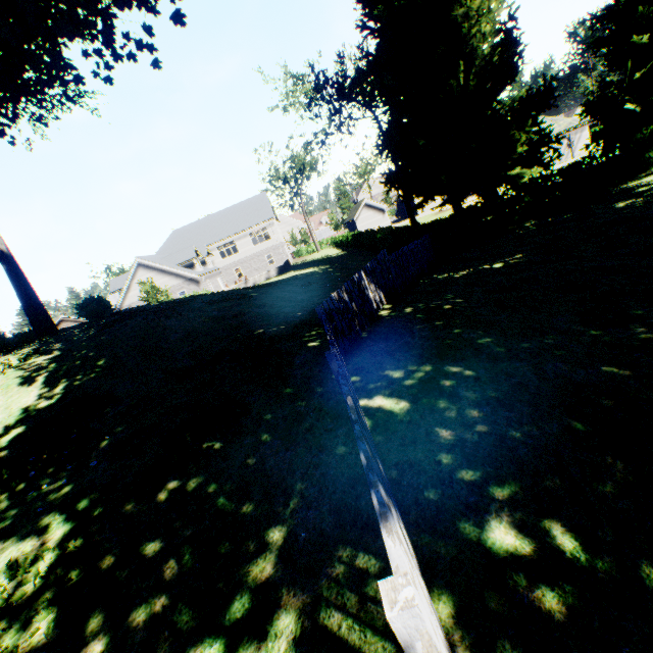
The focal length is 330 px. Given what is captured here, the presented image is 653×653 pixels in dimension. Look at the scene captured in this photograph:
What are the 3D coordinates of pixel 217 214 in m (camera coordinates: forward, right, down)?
(49.97, -16.63, -17.10)

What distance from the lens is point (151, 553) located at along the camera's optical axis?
10.9ft

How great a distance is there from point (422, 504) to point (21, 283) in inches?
761

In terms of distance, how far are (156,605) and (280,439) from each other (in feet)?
6.79

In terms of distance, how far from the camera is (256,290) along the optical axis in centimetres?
2105

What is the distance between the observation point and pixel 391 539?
4.30 ft

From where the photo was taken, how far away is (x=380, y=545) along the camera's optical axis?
2723 mm

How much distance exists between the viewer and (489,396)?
4.11 m

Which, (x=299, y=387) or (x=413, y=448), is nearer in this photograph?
(x=413, y=448)

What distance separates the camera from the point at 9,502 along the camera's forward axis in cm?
483

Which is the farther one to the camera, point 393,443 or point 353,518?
point 393,443

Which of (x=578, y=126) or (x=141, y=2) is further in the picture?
(x=578, y=126)

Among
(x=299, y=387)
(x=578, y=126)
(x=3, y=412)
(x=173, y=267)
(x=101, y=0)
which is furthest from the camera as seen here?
(x=578, y=126)

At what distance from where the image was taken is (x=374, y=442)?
3.90 m

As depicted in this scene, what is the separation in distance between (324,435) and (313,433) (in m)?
0.19

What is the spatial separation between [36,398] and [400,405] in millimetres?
9437

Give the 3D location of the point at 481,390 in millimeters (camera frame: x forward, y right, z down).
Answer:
(4262, 2018, 832)

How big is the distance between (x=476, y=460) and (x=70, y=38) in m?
15.7

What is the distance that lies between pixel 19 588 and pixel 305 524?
307cm

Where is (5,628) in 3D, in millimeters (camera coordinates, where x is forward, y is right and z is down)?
(2967, -2916, 2740)

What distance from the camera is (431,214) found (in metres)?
44.9

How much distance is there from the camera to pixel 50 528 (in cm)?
402

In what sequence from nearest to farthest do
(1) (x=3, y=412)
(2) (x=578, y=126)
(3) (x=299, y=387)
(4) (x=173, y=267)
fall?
(3) (x=299, y=387)
(1) (x=3, y=412)
(4) (x=173, y=267)
(2) (x=578, y=126)
